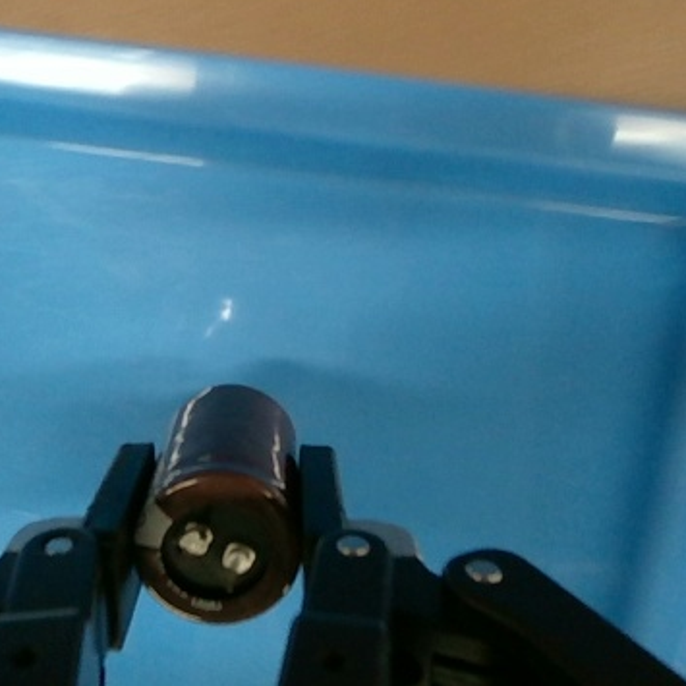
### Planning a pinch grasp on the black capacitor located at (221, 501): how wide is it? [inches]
1.1 in or so.

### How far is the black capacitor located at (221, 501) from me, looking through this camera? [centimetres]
It's roughly 13.3 cm from the lens.

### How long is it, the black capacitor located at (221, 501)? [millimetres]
49 mm end to end.

